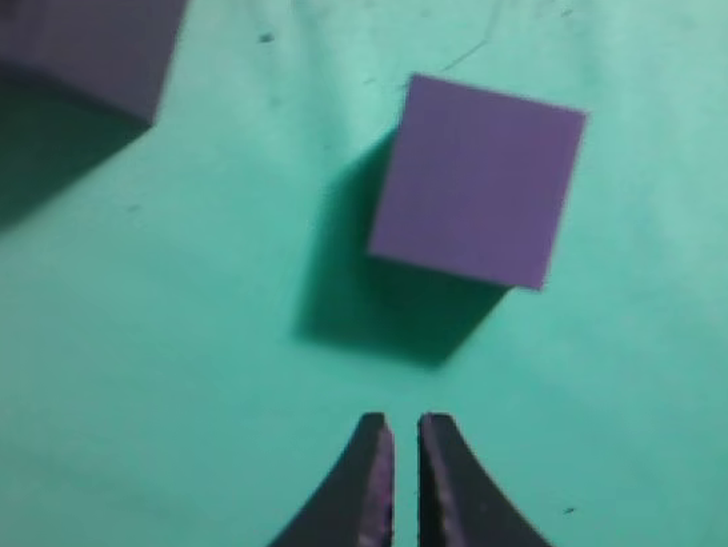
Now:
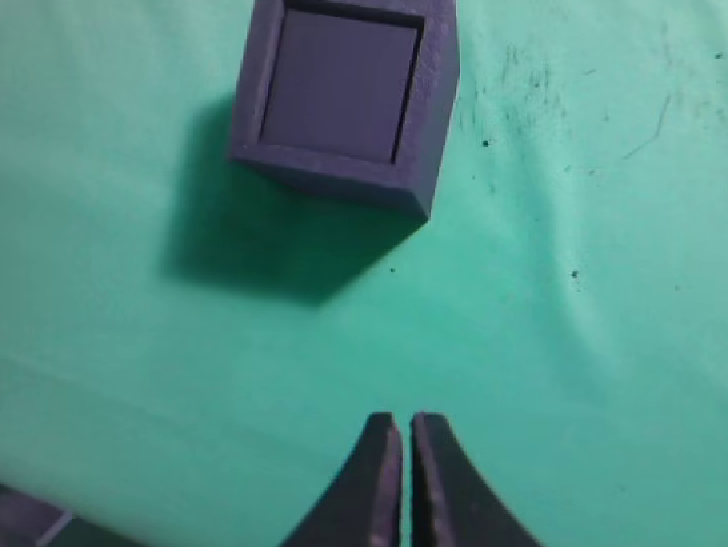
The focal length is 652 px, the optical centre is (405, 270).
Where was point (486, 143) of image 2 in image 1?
[266, 38]
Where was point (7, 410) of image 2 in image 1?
out of view
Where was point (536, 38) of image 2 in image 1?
out of view
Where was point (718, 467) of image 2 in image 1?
[535, 461]
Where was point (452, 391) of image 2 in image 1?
[216, 366]
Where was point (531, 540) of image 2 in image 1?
on the gripper
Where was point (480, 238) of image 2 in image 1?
[257, 167]
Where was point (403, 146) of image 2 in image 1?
[70, 18]
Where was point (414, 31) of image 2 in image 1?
out of view
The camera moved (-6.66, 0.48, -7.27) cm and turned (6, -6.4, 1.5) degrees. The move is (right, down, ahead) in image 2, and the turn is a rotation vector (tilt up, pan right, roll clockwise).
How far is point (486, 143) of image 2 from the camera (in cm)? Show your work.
Match in image 1: (266, 38)
Lens distortion: small
Corrected for the turn = (266, 38) rotated by (-6, 6.4, -1.5) degrees = (339, 118)
Disparity in x = 339 - 486 = -147 px
Pixels from centre = 339 - 405 = -66 px
Depth = (focal length · move right - pixels from centre · move ahead) / disparity = (652 · (-6.66) - (-66) · (-7.27)) / (-147) = (-4342.32 - 479.82) / (-147) = -4822.14 / (-147) = 32.8 cm
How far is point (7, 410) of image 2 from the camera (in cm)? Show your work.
Match in image 1: out of view, so can't triangulate
Estimated depth ≈ 35.5 cm
